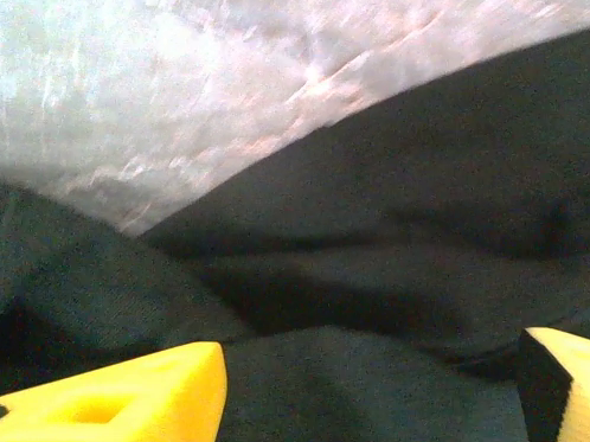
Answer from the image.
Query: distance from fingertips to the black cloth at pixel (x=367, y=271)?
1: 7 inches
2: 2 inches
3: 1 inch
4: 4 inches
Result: 2: 2 inches
